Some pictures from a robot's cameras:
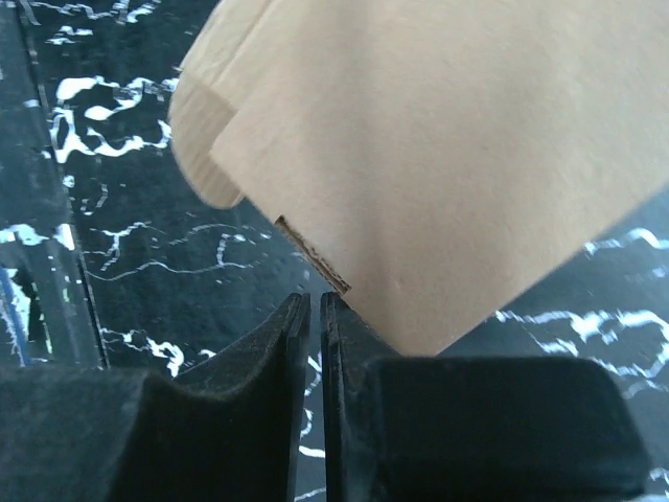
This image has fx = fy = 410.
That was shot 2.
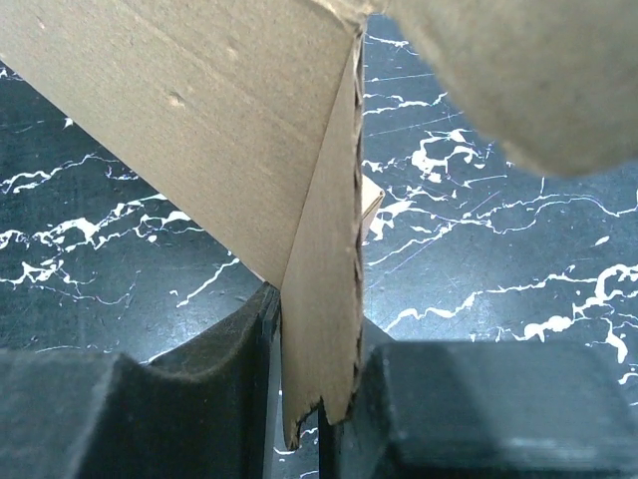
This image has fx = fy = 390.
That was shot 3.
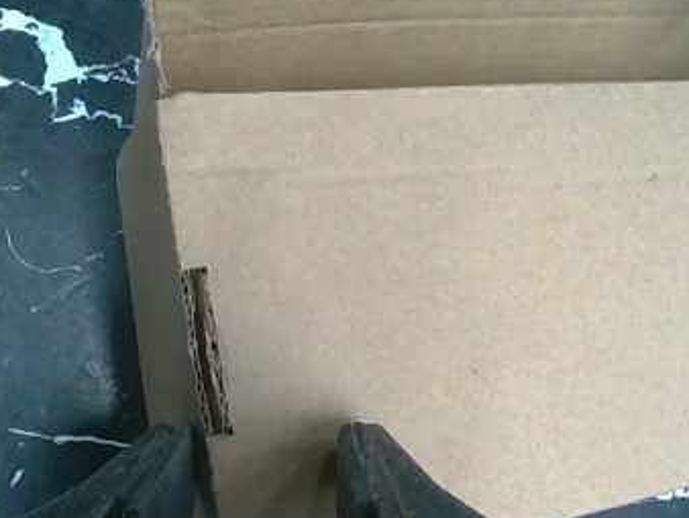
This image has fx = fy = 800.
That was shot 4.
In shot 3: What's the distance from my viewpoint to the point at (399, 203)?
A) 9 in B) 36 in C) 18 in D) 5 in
A)
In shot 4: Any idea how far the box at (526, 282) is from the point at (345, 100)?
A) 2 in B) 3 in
A)
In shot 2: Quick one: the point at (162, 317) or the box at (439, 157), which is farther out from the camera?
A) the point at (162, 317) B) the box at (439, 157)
A)
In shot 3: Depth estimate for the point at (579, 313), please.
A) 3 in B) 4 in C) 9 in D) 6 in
C)
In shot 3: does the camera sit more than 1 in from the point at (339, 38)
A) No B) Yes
B)
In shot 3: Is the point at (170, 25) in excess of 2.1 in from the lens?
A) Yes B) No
A)
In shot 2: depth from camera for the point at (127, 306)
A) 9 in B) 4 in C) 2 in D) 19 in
A)
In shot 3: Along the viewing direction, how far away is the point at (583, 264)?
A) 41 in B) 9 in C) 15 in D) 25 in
B)
